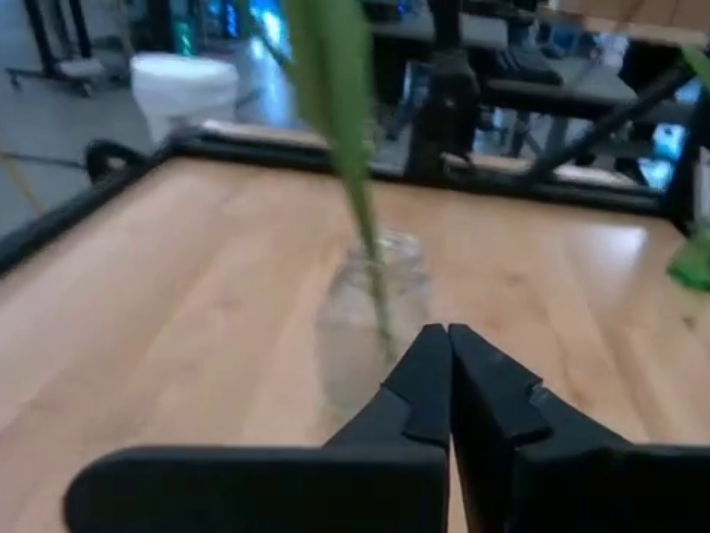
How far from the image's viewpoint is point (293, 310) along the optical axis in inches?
17.21

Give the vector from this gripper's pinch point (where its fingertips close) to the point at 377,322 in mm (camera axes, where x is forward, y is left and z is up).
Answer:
(170, 7, -12)

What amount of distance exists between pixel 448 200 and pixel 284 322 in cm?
33.6

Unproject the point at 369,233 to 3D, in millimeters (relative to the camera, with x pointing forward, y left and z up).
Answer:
(259, -8, 18)

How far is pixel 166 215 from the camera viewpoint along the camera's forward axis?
22.57 inches

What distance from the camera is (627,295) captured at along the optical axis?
1.584 feet

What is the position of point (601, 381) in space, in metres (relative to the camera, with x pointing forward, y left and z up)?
(0.375, -0.203, -0.094)

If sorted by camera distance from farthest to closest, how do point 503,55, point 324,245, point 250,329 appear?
1. point 503,55
2. point 324,245
3. point 250,329

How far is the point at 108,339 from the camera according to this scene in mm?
392

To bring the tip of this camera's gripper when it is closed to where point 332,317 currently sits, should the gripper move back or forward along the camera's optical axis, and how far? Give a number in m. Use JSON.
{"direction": "forward", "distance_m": 0.180}

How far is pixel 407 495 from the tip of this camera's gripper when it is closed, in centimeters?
7.5

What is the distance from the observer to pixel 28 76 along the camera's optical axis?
14.031 feet

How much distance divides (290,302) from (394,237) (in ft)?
0.594

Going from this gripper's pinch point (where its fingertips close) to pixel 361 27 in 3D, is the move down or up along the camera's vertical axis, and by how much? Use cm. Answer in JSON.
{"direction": "up", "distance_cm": 10.9}

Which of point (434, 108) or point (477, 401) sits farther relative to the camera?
point (434, 108)

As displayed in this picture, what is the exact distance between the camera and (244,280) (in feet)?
1.548

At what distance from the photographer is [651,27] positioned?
1.920m

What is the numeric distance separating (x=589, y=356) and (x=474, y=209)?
290 millimetres

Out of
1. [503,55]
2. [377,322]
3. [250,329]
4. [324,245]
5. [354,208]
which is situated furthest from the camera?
[503,55]

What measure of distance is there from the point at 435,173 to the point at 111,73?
452.7 centimetres

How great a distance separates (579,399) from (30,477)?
14.46 inches

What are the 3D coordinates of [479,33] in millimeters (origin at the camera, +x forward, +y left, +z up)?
(1117, -298, 555)

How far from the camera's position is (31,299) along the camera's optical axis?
1.411ft

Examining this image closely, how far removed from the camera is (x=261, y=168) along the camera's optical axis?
2.341 ft

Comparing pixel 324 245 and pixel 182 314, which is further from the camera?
pixel 324 245

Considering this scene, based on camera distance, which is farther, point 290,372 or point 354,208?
point 290,372

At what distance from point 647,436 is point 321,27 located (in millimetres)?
345
